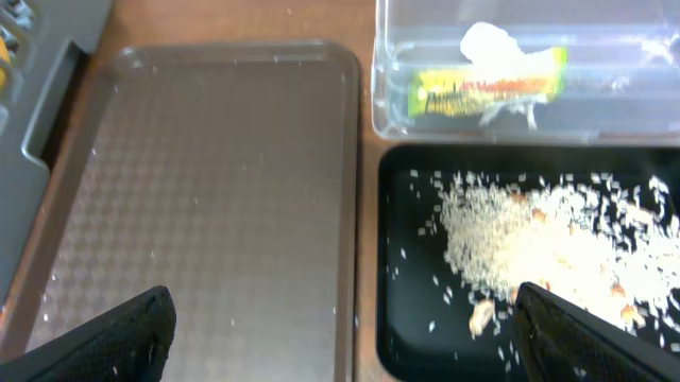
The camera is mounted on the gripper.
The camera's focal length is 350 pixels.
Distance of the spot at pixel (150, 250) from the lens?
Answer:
roughly 32.2cm
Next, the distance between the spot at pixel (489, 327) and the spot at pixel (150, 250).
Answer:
roughly 30.5cm
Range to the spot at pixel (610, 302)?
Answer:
roughly 27.2cm
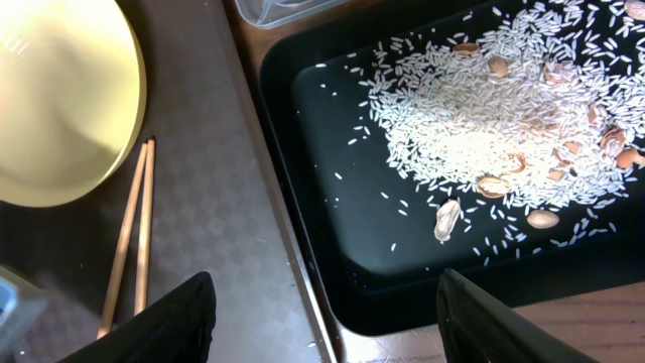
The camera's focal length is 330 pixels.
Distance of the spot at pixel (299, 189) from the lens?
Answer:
roughly 23.4cm
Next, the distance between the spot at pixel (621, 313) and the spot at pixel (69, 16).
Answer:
roughly 44.3cm
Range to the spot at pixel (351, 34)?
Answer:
roughly 21.5cm
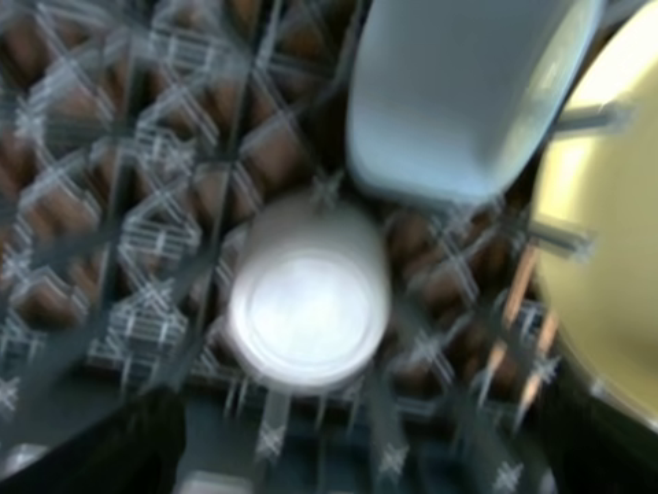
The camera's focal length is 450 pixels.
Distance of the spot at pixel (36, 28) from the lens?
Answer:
roughly 23.6cm
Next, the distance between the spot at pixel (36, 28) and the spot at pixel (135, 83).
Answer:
roughly 5.6cm
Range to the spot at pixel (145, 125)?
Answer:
roughly 23.8cm
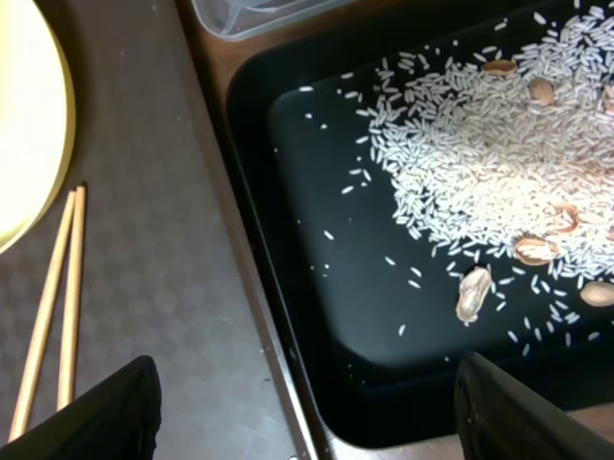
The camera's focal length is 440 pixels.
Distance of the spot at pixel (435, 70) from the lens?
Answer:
roughly 21.8cm
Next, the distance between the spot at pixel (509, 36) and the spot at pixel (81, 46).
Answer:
roughly 22.7cm
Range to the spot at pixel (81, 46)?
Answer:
roughly 24.3cm
